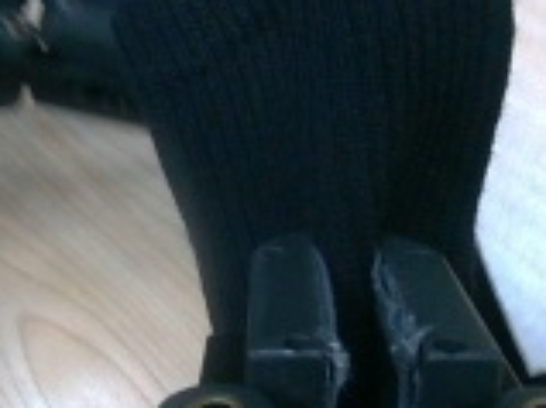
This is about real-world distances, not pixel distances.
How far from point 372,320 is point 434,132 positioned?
3.4cm

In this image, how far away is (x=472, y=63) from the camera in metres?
0.111

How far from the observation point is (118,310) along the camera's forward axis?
0.210 m

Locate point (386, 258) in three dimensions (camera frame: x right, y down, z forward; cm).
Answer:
(1.5, 0.7, 10.0)

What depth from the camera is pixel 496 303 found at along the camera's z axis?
18.9 cm

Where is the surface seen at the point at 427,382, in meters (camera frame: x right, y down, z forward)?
(0.016, 0.019, 0.076)

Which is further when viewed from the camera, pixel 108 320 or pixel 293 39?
pixel 108 320

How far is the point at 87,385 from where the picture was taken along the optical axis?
20.0cm

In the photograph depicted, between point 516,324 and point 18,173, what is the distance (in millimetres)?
159

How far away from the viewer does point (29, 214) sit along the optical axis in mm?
233

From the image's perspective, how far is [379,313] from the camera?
0.092m

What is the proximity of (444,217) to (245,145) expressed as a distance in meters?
0.034

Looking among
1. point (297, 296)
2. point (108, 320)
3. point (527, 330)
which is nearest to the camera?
point (297, 296)

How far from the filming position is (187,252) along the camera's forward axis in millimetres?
216

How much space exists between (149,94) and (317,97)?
0.025 meters

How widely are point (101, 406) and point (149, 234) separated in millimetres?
52

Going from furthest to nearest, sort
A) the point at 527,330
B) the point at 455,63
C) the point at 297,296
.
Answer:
the point at 527,330
the point at 455,63
the point at 297,296

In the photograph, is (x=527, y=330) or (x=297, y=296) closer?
(x=297, y=296)

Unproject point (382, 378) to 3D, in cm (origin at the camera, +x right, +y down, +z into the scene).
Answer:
(1.3, 2.1, 8.7)

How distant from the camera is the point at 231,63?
108 millimetres

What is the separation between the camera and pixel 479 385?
7.6 cm

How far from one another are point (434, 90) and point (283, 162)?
24mm
